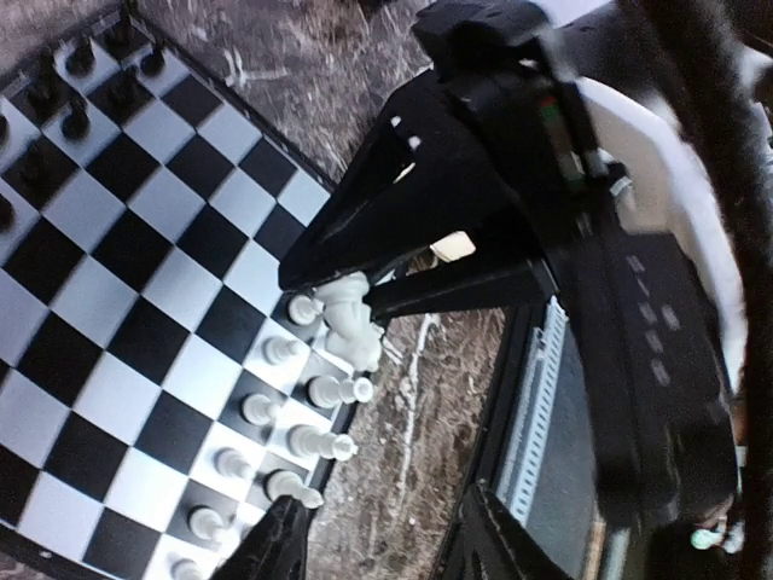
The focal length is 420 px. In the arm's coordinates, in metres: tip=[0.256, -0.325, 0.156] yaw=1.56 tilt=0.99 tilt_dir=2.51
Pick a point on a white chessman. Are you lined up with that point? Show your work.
White chessman: pixel (329, 393)
Going straight down, the gripper lands at: (221, 466)
Offset right in the image ≈ 0.059 m
Offset up in the image ≈ 0.041 m
Image right, in the arm's axes = (cos(yaw), sin(yaw)) = (cos(1.56), sin(1.56)) = (0.011, 1.000)
Image up, in the arm's axes = (-sin(yaw), cos(yaw)) = (-1.000, 0.011)
Move = offset right * image right + offset up * image up = 0.059 * (0.011, 1.000) + 0.041 * (-1.000, 0.011) = (-0.040, 0.059) m
Goal = tip + move = (0.256, -0.325) + (-0.040, 0.059) = (0.216, -0.266) m
Distance to move = sqrt((-0.040)^2 + 0.059^2) = 0.071 m
Lined up (within 0.02 m)? 0.071 >= 0.02, so no
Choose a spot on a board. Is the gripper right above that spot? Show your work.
Board: pixel (143, 301)
Going straight down, the gripper lands at: (221, 466)
Offset right in the image ≈ -0.045 m
Offset up in the image ≈ 0.075 m
Image right, in the arm's axes = (cos(yaw), sin(yaw)) = (cos(1.56), sin(1.56)) = (0.011, 1.000)
Image up, in the arm's axes = (-sin(yaw), cos(yaw)) = (-1.000, 0.011)
Move = offset right * image right + offset up * image up = -0.045 * (0.011, 1.000) + 0.075 * (-1.000, 0.011) = (-0.075, -0.044) m
Goal = tip + move = (0.256, -0.325) + (-0.075, -0.044) = (0.181, -0.369) m
Distance to move = sqrt((-0.075)^2 + (-0.044)^2) = 0.087 m
Lined up (within 0.02 m)? 0.087 >= 0.02, so no
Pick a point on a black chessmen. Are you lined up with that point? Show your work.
Black chessmen: pixel (79, 65)
Going straight down, the gripper lands at: (221, 466)
Offset right in the image ≈ -0.116 m
Offset up in the image ≈ 0.188 m
Image right, in the arm's axes = (cos(yaw), sin(yaw)) = (cos(1.56), sin(1.56)) = (0.011, 1.000)
Image up, in the arm's axes = (-sin(yaw), cos(yaw)) = (-1.000, 0.011)
Move = offset right * image right + offset up * image up = -0.116 * (0.011, 1.000) + 0.188 * (-1.000, 0.011) = (-0.189, -0.114) m
Goal = tip + move = (0.256, -0.325) + (-0.189, -0.114) = (0.067, -0.439) m
Distance to move = sqrt((-0.189)^2 + (-0.114)^2) = 0.221 m
Lined up (within 0.02 m)? 0.221 >= 0.02, so no
